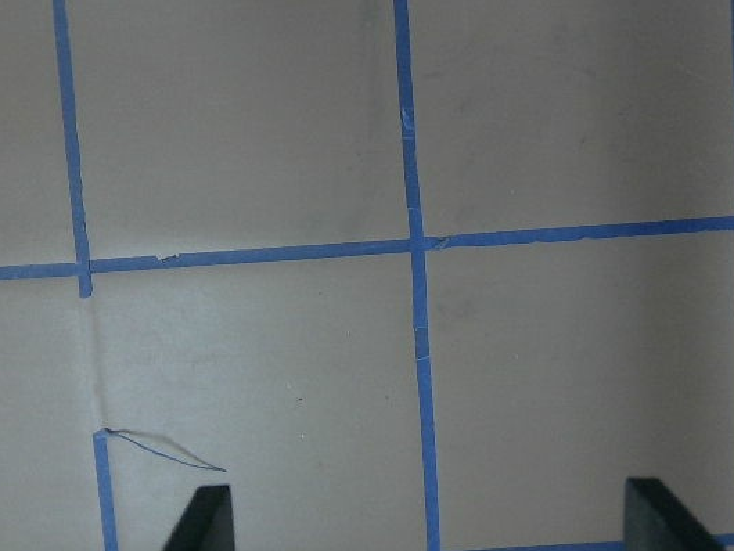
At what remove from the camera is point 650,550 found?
0.131 metres

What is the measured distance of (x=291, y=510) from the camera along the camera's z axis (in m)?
0.495

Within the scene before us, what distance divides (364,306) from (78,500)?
26.6 cm

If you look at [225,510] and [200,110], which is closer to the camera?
[225,510]

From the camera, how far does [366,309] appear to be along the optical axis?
477 mm

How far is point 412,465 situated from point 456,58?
30.2 cm

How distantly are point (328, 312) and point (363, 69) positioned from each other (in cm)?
17.7

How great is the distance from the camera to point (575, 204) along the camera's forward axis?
1.523ft

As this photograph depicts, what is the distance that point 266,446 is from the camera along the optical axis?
49.0cm

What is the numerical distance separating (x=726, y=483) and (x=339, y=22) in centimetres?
44.6

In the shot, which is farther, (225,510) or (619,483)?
(619,483)

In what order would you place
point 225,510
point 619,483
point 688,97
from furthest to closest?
point 619,483
point 688,97
point 225,510

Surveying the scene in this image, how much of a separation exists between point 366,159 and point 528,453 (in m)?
0.250

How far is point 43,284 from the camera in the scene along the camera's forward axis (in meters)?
0.481

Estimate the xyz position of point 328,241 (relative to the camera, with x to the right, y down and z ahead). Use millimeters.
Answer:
(-28, -25, 472)

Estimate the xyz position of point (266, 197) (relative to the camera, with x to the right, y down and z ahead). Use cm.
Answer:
(-7.3, -5.7, 47.0)

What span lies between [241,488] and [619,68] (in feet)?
1.364

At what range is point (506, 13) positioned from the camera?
451mm

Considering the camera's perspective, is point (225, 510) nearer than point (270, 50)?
Yes

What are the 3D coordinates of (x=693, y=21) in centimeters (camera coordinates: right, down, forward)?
(23.1, -18.0, 44.9)

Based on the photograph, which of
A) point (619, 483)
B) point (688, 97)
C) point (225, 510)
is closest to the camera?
point (225, 510)

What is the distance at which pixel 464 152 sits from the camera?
463mm

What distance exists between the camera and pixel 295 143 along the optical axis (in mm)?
465
